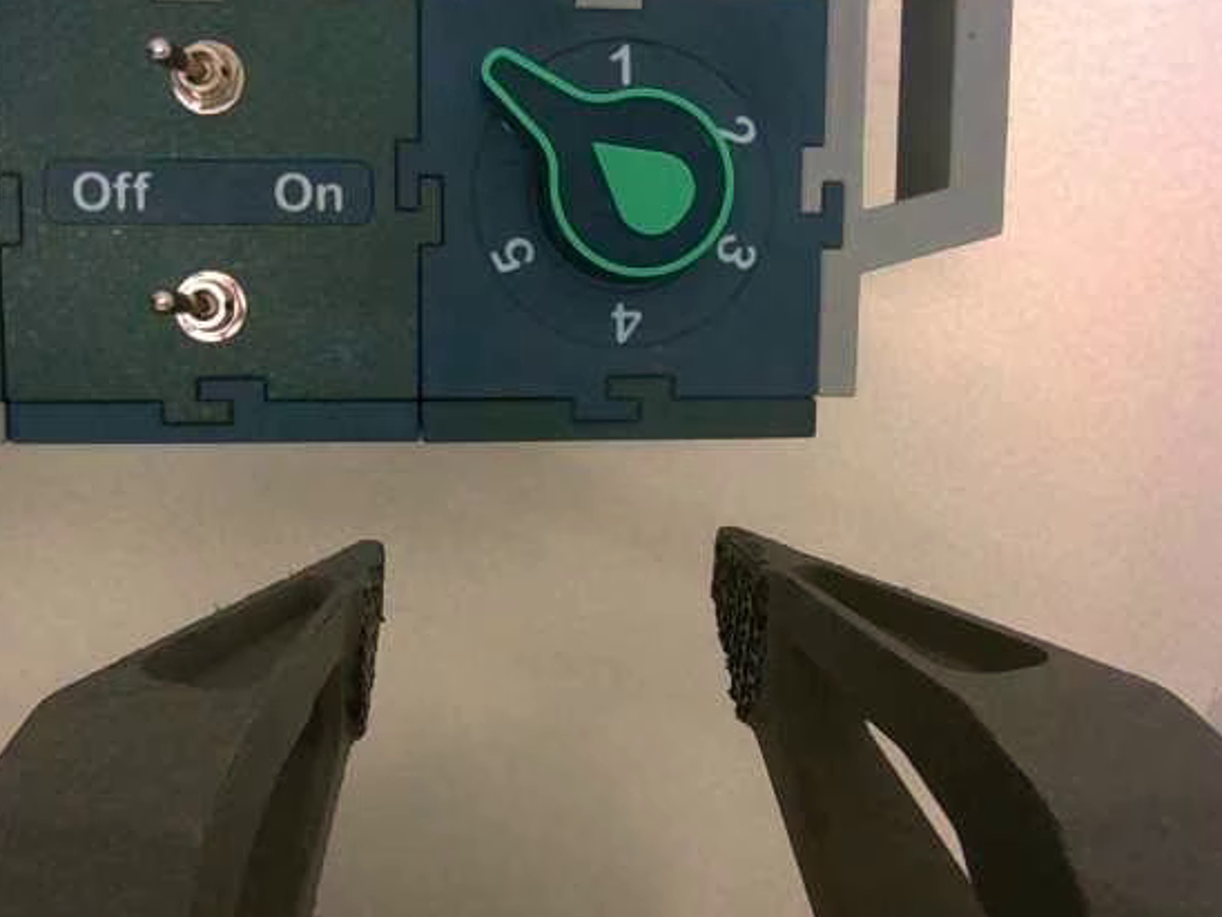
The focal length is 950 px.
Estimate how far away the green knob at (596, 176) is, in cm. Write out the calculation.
Actual size ≈ 3.9 cm
Opposite edges: (575, 255), (620, 89)
Apparent size = sqrt((620 - 575)^2 + (255 - 89)^2) = 172 px
Distance from the camera = focal length * actual size / apparent size = 950 * 3.9 / 172 = 21.5 cm
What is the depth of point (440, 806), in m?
0.326
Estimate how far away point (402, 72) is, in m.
0.220
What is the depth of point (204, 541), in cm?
31.4
